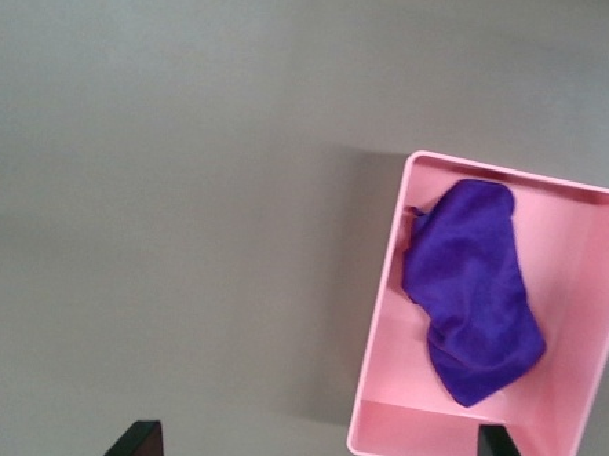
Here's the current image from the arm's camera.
From the camera, how far is the pink bin? (Unit: millimetres)
610 millimeters
Let's figure out how wide the cloth is. (Unit: millimetres)
125 millimeters
How long is the cloth, as best you can tell? (Unit: millimetres)
247 millimeters
Estimate depth: the cloth. (Unit: millimetres)
591 millimeters
